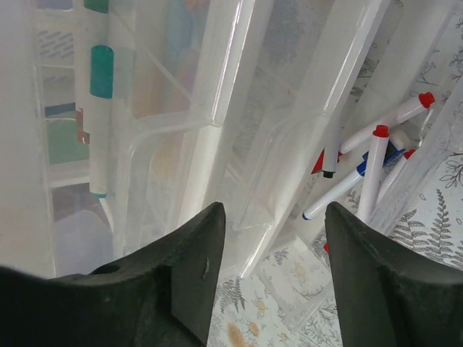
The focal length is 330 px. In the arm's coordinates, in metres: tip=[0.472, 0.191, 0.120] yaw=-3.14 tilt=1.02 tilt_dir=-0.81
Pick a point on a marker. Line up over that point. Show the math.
Marker: pixel (418, 104)
Going straight down, the gripper lands at: (401, 173)
Gap right in the picture ~ 0.017 m
Gap up in the picture ~ 0.046 m
Picture right, in the arm's axes = (cos(yaw), sin(yaw)) = (cos(-3.14), sin(-3.14)) = (-1.000, -0.002)
Picture up, in the arm's axes = (-sin(yaw), cos(yaw)) = (0.002, -1.000)
Move = gap right * picture right + gap up * picture up = 0.017 * (-1.000, -0.002) + 0.046 * (0.002, -1.000) = (-0.017, -0.046) m
Goal = tip + move = (0.472, 0.191) + (-0.017, -0.046) = (0.455, 0.145) m
Length of the move = sqrt((-0.017)**2 + (-0.046)**2) = 0.049 m
Lined up to begin with (within 0.02 m)? 0.049 >= 0.02, so no
